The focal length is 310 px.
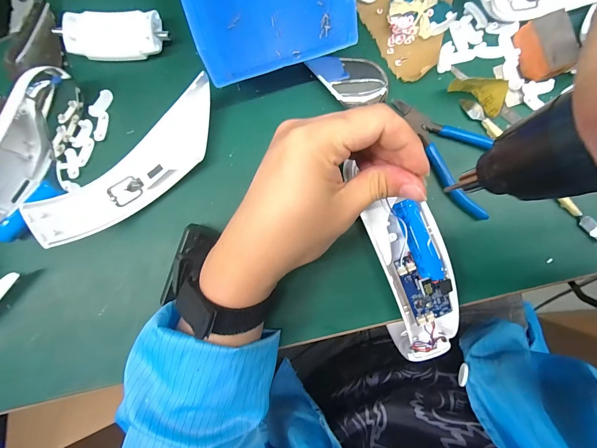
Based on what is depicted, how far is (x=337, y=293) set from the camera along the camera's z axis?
269 millimetres

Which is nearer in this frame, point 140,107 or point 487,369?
point 487,369

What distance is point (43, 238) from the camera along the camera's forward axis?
228 millimetres

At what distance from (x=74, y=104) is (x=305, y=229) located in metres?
0.256

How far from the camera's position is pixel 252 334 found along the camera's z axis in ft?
0.692

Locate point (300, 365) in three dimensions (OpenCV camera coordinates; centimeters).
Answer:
(0.3, 18.6, 40.5)

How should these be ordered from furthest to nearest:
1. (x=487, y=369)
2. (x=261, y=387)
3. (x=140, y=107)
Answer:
1. (x=140, y=107)
2. (x=487, y=369)
3. (x=261, y=387)

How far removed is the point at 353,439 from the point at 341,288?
12.6cm

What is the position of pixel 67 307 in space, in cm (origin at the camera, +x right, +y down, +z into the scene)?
(-21.0, 7.6, 27.9)

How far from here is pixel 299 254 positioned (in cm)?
18.7

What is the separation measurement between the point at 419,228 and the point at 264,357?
155 mm

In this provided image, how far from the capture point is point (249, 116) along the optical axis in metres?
0.279

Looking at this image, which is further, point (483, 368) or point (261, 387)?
point (483, 368)

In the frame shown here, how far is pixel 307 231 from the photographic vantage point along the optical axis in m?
0.178

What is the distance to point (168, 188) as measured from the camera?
26.4 cm

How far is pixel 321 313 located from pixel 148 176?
198 mm

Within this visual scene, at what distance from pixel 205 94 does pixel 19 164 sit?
0.567ft

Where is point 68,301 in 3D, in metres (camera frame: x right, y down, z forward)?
(-0.209, 0.070, 0.279)

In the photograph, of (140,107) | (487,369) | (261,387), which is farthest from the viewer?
(140,107)

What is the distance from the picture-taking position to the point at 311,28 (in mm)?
280

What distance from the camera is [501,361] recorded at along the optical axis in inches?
10.84

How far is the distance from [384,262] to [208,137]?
182 millimetres

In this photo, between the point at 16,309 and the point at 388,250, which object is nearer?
the point at 388,250
